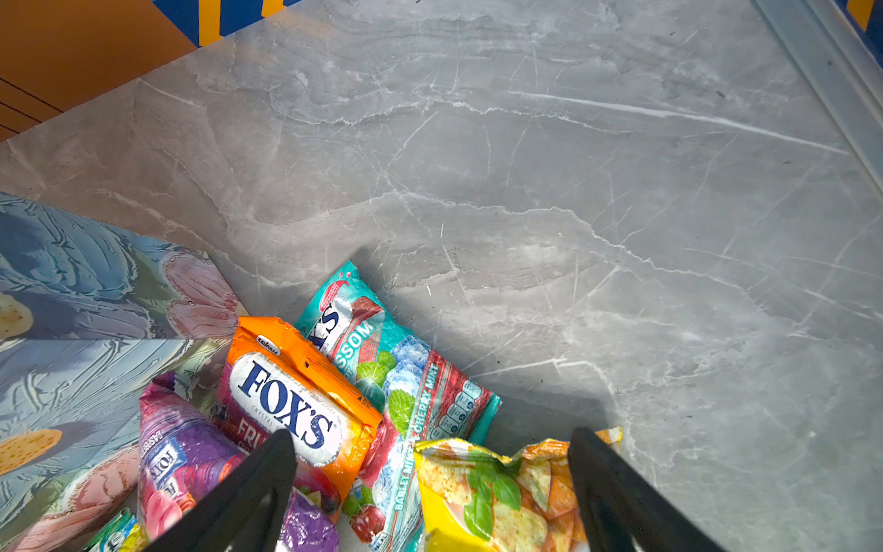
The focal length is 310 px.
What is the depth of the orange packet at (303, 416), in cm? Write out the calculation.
Actual size ≈ 12.1 cm
Edges: (227, 357), (362, 462)
Size in the image = √((362 − 227)² + (462 − 357)²) = 171 px
Distance from the camera = focal length × actual size ÷ size in the image = 310 × 12.1 ÷ 171 = 21.9 cm
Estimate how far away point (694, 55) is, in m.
0.241
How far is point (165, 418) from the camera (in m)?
0.190
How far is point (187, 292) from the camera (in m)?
0.239
